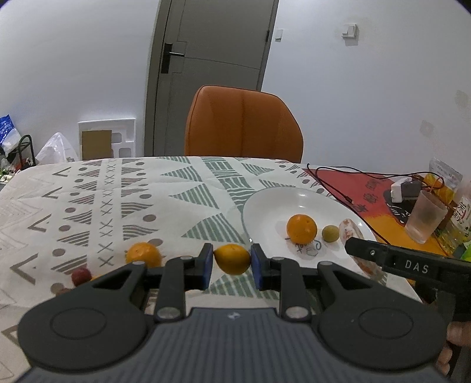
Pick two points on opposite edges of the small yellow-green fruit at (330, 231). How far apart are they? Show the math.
Physical size: about 2.7 cm
Edge pixels: (330, 224), (330, 243)
Size in pixels = 243 - 224 = 19 px
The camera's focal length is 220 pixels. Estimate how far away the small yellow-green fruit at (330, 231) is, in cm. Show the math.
Distance = focal length * physical size / size in pixels = 220 * 2.7 / 19 = 31.3 cm
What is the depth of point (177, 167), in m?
0.427
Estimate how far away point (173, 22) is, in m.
1.109
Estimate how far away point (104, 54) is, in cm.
106.2
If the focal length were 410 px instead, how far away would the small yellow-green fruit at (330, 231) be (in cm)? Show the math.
Distance = focal length * physical size / size in pixels = 410 * 2.7 / 19 = 58.3 cm
